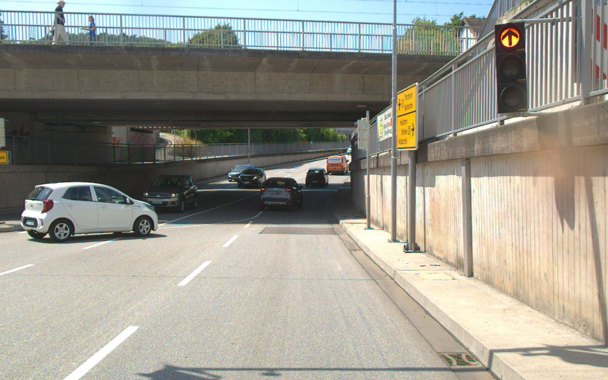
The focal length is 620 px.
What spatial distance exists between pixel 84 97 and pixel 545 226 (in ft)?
76.3

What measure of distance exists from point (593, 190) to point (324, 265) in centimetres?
720

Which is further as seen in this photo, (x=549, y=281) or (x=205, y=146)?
(x=205, y=146)

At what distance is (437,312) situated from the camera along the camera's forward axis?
759cm

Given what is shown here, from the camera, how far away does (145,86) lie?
87.7 ft

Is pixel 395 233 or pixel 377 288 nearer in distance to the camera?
pixel 377 288

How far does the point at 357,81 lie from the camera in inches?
1120

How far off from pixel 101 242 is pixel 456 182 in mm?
9780

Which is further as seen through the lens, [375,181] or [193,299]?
[375,181]

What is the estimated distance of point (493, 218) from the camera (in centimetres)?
867

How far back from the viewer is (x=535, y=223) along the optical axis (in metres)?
7.17

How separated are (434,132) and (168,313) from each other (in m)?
7.01

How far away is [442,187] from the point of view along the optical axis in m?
11.6

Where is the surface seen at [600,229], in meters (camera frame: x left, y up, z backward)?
(-2.71, -0.35, -5.65)

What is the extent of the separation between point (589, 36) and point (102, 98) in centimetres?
2352

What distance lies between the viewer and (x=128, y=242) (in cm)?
1644

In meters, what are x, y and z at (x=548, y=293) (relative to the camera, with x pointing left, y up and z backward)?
(-2.73, -1.10, -6.88)

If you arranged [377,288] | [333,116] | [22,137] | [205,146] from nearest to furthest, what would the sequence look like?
1. [377,288]
2. [22,137]
3. [333,116]
4. [205,146]

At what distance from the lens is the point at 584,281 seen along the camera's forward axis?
6008 millimetres

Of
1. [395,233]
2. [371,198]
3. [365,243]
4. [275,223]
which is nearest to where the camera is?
[365,243]

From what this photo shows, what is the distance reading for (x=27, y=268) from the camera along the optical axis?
37.1 ft

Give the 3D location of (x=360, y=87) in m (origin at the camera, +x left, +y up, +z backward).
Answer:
(-2.61, 4.50, -28.47)

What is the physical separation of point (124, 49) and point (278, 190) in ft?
30.7
